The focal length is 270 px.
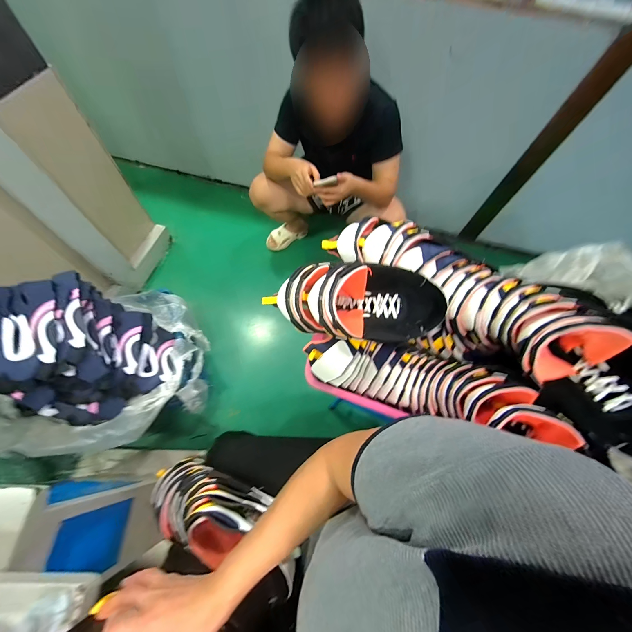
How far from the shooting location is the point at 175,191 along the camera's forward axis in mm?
1685

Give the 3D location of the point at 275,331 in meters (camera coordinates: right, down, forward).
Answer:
(-0.194, 0.076, 1.282)

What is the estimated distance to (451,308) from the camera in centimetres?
59.4

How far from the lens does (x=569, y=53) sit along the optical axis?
0.873 m

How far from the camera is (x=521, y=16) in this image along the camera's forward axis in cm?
90.7

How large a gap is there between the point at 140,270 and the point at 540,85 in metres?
1.862

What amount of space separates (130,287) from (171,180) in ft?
2.618

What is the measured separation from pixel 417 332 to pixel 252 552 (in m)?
0.427

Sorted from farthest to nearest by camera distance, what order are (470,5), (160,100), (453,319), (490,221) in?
(160,100) > (490,221) > (470,5) > (453,319)

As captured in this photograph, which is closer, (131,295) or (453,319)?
(453,319)

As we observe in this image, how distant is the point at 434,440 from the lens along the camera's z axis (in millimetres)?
220

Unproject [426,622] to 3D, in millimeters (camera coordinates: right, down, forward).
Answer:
(67, 186, 162)

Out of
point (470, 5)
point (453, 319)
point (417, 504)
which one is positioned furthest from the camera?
point (470, 5)

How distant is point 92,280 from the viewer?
3.730 feet

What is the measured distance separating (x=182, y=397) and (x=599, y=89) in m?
1.836

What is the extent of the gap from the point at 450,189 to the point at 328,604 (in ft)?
6.073

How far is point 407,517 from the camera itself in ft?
0.656

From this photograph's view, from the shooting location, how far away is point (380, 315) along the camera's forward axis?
1.858 ft

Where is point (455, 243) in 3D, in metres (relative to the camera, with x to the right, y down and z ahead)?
(0.869, -0.453, 1.665)

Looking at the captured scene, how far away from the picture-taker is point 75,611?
0.364m

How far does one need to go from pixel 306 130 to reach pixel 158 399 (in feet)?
3.705

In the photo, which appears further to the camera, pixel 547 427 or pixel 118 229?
pixel 118 229

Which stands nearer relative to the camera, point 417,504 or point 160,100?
point 417,504
